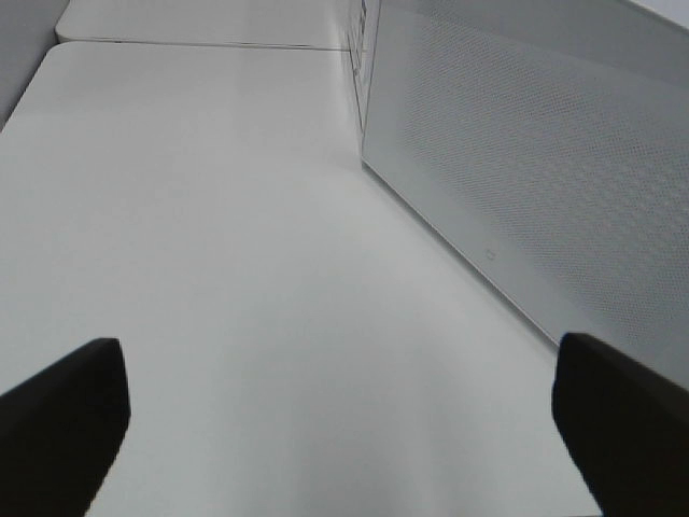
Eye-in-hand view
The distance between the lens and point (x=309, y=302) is 16.1 inches.
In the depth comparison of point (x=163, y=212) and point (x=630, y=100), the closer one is point (x=630, y=100).
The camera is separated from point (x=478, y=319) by 16.0 inches.
